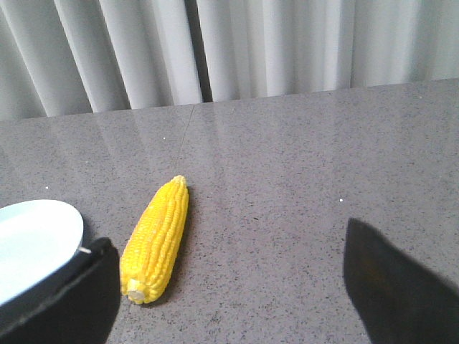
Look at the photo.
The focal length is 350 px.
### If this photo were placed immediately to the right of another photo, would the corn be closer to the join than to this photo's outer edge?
Yes

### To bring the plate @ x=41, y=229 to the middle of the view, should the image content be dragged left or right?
Right

